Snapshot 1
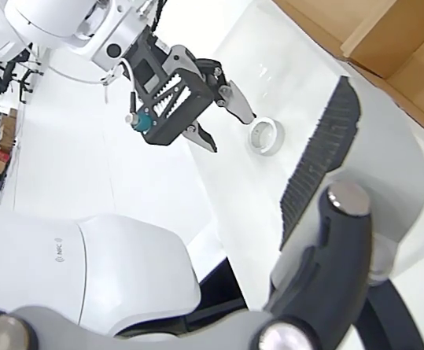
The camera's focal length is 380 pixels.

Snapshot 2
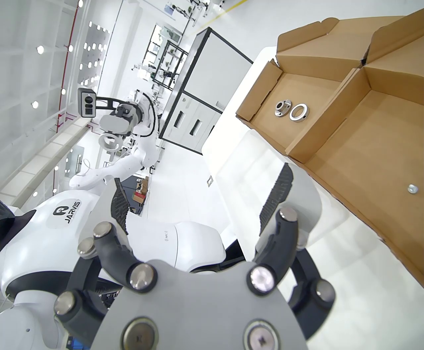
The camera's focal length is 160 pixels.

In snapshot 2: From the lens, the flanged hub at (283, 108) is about 47.6cm away.
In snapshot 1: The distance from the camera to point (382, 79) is 39.3cm.
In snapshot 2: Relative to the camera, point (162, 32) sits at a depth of 503.1cm.
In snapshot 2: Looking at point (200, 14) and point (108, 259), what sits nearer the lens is point (108, 259).
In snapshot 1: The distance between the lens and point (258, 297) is 49.0cm.
